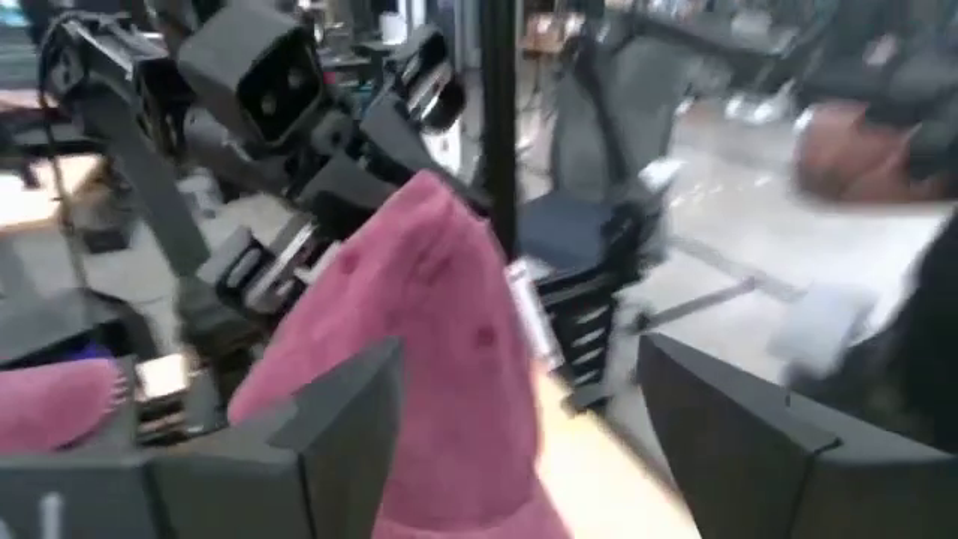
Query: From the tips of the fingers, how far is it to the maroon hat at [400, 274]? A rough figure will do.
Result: 0.07 m
